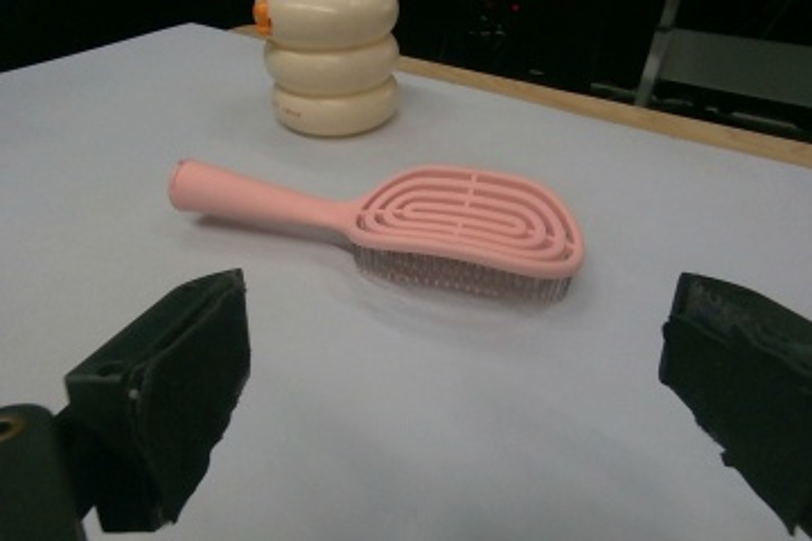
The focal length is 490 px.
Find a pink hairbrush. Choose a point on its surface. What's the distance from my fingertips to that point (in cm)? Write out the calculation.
Where the fingertips would meet: at (443, 298), depth: about 11.2 cm
Pink hairbrush: at (456, 228), depth: about 23.4 cm
Forward = object depth - fingertip depth = 23.4 - 11.2 = 12.2 cm
Right of the fingertips: about 1.6 cm
Down from the fingertips: about -2.6 cm
Straight-line distance = sqrt(forward^2 + right^2 + down^2) = sqrt(12.2^2 + 1.6^2 + (-2.6)^2) = 12.6 cm
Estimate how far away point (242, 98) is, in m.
0.444
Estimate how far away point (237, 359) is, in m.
0.085
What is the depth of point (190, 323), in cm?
7.3
